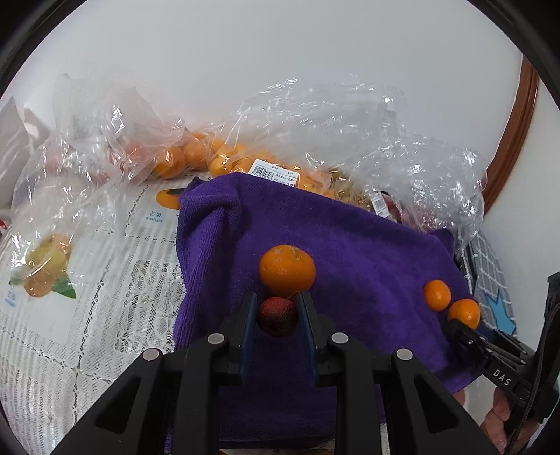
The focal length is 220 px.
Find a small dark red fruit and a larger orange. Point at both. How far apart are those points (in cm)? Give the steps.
Small dark red fruit: pixel (277, 318), depth ≈ 10.9 cm
Larger orange: pixel (286, 269), depth ≈ 14.4 cm
Difference across the image ≈ 2.3 cm
Depth difference = 14.4 - 10.9 = 3.5 cm
Straight-line distance = sqrt(difference across the image^2 + depth difference^2) = sqrt(2.3^2 + 3.5^2) = 4.2 cm
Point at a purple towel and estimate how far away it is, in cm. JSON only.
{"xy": [374, 264], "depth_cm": 22.5}
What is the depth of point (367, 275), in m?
0.209
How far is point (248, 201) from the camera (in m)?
0.207
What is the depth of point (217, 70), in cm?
23.1
